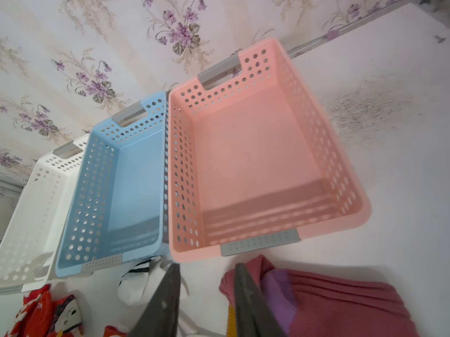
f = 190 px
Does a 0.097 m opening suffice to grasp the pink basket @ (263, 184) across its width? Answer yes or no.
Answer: No.
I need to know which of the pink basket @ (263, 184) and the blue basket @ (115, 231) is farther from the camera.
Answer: blue basket
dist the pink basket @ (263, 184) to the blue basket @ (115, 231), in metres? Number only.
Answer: 0.308
